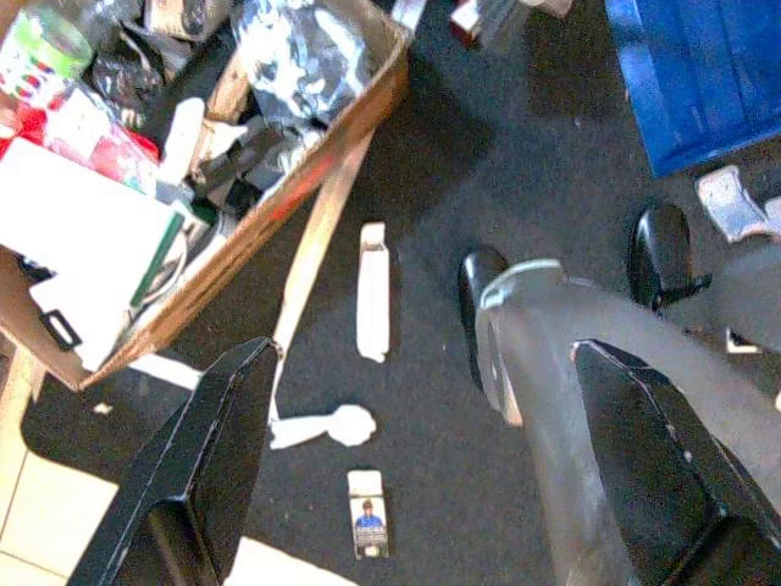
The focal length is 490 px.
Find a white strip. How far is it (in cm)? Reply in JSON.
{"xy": [372, 289], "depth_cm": 61.6}
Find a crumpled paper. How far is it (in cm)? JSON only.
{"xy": [330, 427], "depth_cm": 65.2}
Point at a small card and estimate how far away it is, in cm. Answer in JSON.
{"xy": [370, 530], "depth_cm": 67.5}
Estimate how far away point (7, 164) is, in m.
0.518
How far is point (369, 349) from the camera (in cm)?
62.9
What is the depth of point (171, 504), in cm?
6.4
